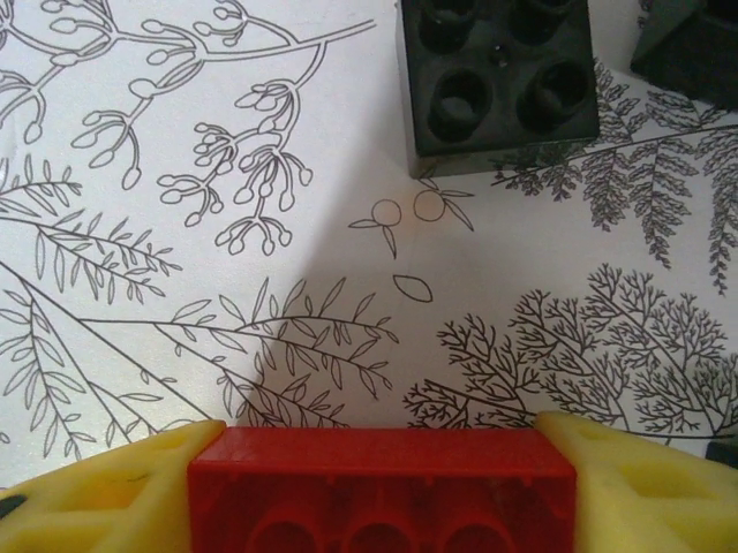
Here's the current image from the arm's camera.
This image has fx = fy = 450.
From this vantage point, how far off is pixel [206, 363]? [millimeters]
96 millimeters
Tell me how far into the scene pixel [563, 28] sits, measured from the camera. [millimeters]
74 millimeters
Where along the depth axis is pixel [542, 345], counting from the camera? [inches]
3.7 inches
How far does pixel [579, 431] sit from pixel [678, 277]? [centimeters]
4.1 centimeters
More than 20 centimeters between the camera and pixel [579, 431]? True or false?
false
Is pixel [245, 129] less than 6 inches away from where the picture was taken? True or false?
true
